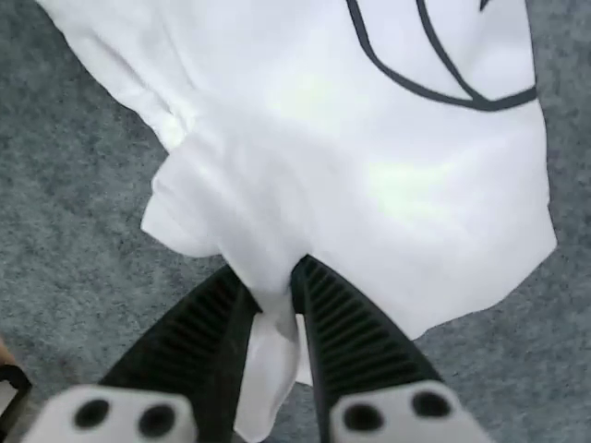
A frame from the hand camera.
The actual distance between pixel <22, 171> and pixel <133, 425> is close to 14.5 centimetres.
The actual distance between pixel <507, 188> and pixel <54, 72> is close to 17.7 centimetres.
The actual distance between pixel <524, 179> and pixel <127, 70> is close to 15.4 centimetres.
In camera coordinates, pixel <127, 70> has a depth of 15.0 centimetres.
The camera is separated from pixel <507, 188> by 16.5 centimetres.
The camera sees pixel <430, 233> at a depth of 17.1 centimetres.
